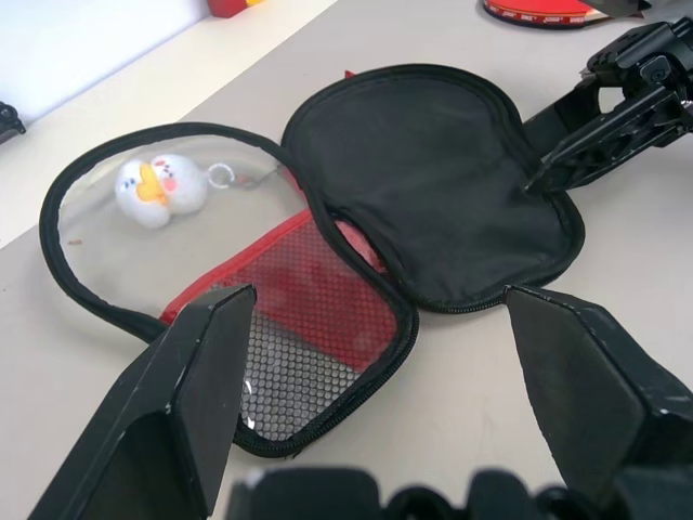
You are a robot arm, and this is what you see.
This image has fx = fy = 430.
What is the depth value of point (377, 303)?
23.0 centimeters
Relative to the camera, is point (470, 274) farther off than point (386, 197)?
No
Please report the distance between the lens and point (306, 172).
30.3 centimeters
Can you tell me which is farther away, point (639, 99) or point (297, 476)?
Point (639, 99)
